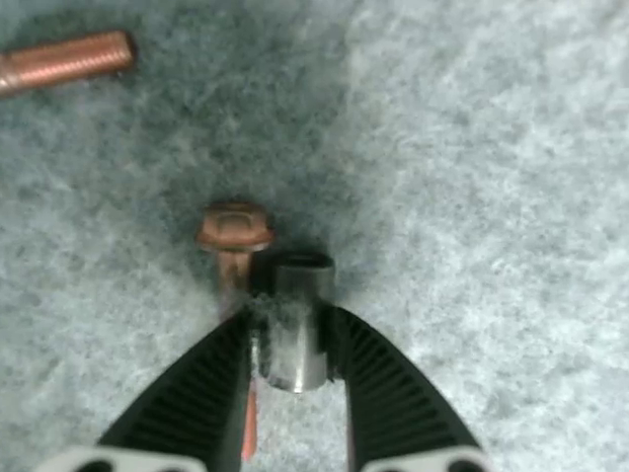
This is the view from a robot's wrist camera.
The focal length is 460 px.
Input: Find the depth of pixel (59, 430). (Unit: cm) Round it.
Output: 14 cm
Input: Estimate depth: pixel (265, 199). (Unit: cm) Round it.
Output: 12 cm
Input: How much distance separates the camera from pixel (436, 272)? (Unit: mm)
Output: 131 mm
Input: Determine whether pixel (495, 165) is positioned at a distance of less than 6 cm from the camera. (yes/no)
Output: No
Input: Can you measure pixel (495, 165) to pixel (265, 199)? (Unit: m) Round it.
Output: 0.06 m
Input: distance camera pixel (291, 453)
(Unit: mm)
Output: 148 mm
